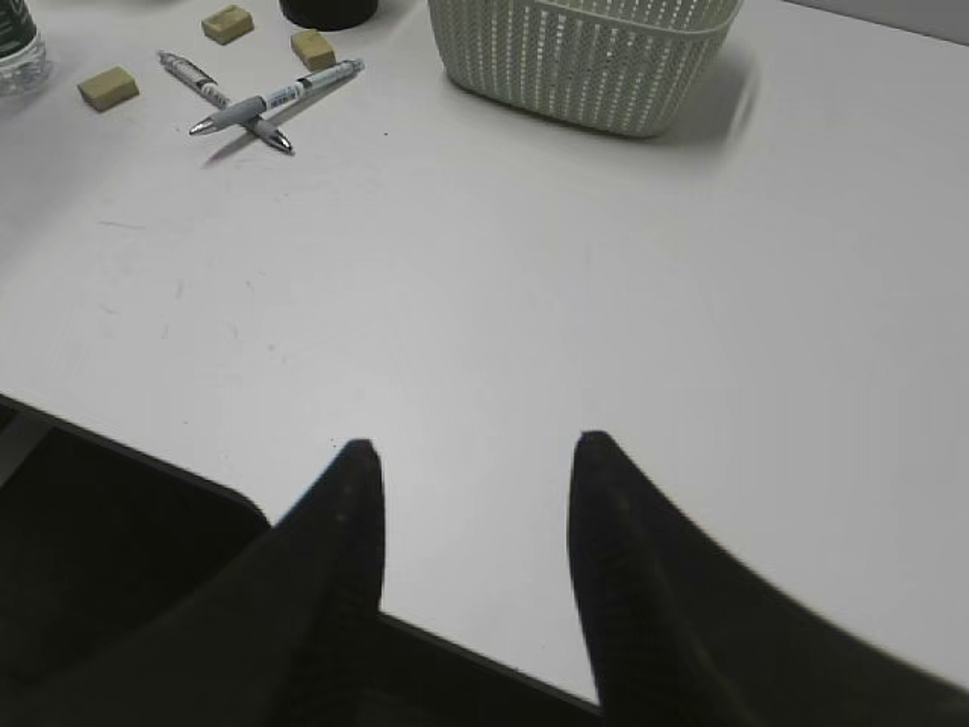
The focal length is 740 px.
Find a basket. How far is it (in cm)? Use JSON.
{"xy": [583, 55], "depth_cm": 47.3}
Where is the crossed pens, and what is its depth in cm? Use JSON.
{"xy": [258, 108], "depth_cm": 49.7}
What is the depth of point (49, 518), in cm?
113.4
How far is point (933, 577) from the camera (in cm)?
34.8
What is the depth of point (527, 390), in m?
0.398
